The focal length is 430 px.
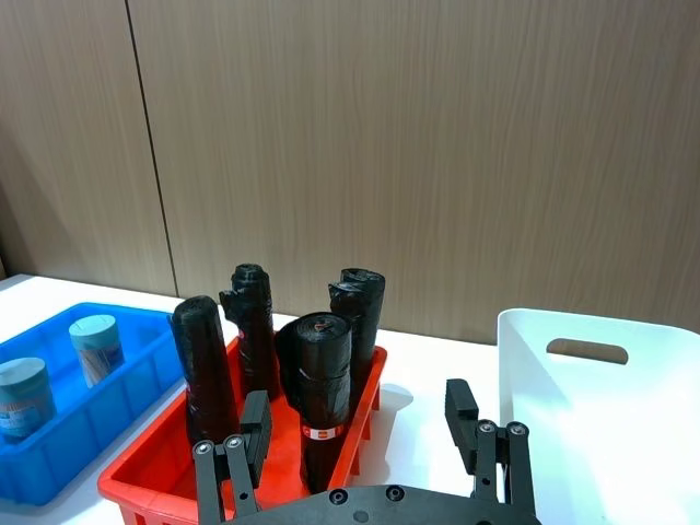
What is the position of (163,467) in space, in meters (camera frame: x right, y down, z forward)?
(-0.162, 0.180, 0.375)

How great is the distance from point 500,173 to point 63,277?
2.668 feet

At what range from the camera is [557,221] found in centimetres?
52.8

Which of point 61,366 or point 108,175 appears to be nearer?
point 61,366

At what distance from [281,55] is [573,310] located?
508mm

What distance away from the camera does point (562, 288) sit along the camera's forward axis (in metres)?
0.55

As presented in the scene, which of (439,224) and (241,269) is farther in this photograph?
(439,224)

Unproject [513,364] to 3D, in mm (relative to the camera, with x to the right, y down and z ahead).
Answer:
(184, 113, 478)

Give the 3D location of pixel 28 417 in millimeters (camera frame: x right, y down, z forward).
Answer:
(-306, 148, 410)

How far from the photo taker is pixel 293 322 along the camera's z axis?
346 mm

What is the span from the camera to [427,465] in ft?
1.37

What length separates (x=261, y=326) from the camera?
0.46 m

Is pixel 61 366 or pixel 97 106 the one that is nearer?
pixel 61 366

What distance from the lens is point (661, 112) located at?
1.495 feet

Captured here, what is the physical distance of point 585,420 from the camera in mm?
463

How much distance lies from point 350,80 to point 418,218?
19.8 centimetres

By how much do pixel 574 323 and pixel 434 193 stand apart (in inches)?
9.00

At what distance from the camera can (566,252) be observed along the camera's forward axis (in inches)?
21.14

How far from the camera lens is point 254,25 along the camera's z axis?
559mm

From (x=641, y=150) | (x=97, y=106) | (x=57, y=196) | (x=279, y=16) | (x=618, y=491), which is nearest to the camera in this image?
(x=618, y=491)

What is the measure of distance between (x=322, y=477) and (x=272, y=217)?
38.9 cm

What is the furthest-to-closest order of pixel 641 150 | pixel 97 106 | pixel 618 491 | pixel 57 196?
pixel 57 196, pixel 97 106, pixel 641 150, pixel 618 491

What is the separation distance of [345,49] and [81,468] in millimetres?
540
